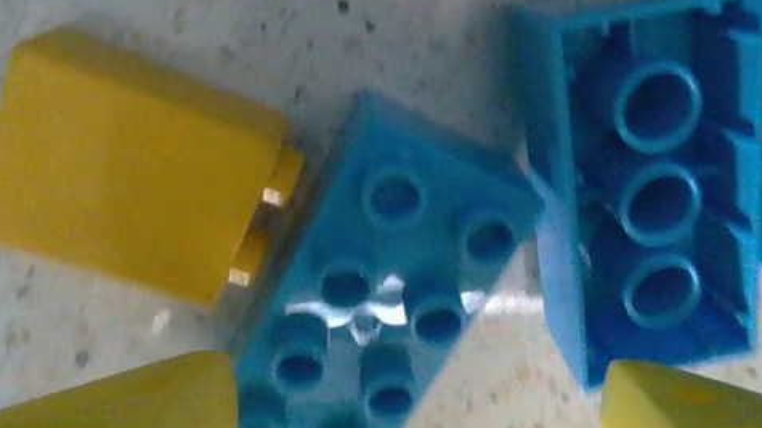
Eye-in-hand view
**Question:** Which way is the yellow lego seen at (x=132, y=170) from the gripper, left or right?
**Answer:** left

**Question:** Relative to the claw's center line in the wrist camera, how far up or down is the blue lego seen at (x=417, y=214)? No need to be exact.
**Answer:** up 1 in

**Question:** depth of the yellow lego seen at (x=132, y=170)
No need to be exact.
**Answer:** 4 in

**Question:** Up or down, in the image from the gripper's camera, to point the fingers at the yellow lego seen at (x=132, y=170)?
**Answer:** up

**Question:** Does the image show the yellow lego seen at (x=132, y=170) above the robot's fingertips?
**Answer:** yes

